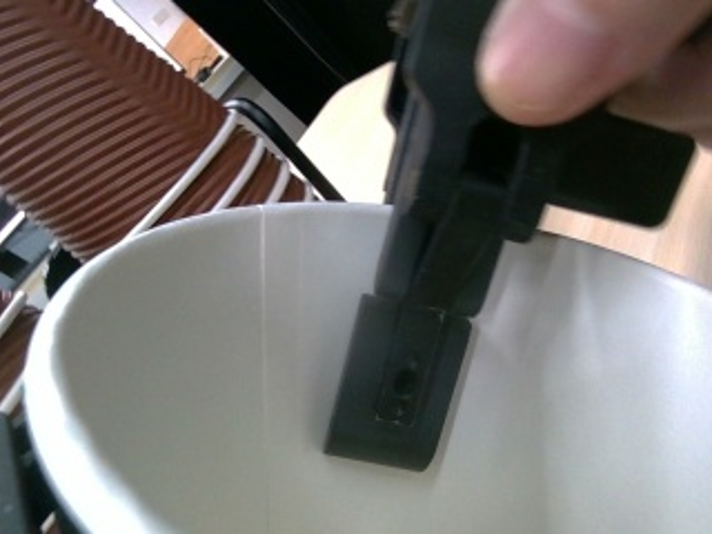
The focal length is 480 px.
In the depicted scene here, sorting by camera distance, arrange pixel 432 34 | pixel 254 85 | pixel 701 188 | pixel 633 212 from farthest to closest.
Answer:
pixel 254 85 → pixel 701 188 → pixel 633 212 → pixel 432 34

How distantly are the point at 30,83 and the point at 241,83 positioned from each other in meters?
1.686

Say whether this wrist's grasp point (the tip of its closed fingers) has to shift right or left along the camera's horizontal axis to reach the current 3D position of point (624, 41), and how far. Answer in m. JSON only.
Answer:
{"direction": "right", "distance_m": 0.021}

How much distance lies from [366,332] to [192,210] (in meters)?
0.111

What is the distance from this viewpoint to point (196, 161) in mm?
169

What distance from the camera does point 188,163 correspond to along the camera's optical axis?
169mm

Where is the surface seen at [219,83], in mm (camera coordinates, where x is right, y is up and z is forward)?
(-467, 627, 1656)

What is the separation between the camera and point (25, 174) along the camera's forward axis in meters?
0.160

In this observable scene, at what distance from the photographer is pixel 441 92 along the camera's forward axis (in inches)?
2.82

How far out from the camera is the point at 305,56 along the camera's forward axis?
57.28 inches

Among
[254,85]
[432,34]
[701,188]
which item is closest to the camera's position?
[432,34]

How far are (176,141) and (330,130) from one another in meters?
0.413

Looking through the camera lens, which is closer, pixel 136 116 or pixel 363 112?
pixel 136 116

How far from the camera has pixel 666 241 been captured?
180 millimetres

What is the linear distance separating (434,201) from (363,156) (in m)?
0.374

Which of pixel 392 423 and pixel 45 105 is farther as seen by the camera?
pixel 45 105

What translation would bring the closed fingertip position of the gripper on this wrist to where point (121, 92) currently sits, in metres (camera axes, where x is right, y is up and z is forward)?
(-0.089, 0.065, 0.046)

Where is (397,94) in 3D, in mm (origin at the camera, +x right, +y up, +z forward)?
(11, 45, 127)

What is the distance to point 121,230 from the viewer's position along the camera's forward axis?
0.547ft

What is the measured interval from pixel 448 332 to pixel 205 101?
0.472ft

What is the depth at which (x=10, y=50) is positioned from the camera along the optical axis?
0.484 feet

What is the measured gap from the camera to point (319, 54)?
1.459m

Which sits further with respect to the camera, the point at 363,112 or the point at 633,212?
the point at 363,112

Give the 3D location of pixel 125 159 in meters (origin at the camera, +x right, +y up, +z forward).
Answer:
(-0.076, 0.036, 0.161)

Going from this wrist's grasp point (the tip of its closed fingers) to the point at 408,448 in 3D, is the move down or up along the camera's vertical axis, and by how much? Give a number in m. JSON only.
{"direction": "down", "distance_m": 0.025}

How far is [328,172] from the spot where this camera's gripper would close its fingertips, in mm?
381
